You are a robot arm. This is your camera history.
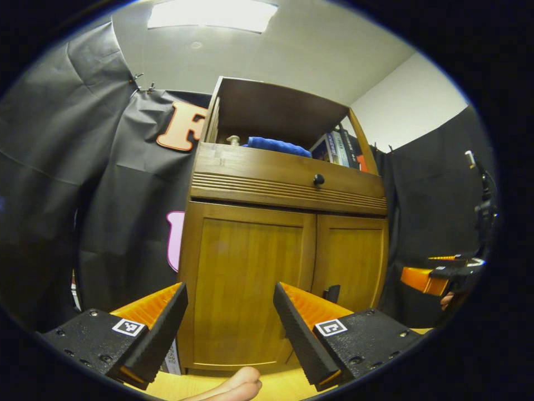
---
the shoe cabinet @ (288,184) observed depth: 37.7 cm
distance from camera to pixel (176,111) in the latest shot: 65.9 cm
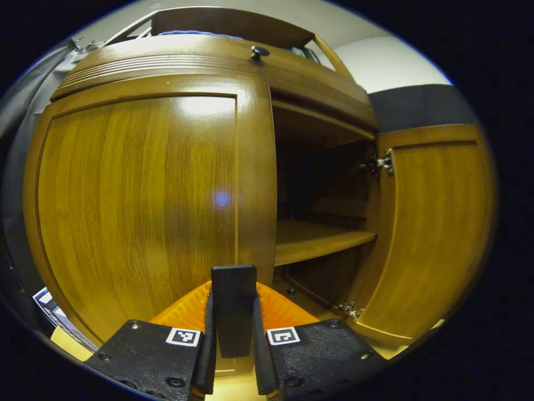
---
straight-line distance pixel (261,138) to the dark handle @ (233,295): 14.2 cm
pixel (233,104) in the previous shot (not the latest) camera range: 63.6 cm
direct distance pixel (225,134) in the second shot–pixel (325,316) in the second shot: 51.7 cm
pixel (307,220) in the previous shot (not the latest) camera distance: 36.2 cm
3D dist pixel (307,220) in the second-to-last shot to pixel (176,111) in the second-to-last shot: 77.9 cm
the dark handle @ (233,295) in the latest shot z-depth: 9.7 cm
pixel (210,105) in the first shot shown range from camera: 44.7 cm
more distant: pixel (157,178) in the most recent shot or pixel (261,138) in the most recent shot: pixel (261,138) in the most recent shot
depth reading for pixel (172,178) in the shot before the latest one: 61.7 cm
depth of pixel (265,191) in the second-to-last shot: 35.3 cm
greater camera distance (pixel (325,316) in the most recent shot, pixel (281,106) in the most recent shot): pixel (325,316) in the most recent shot
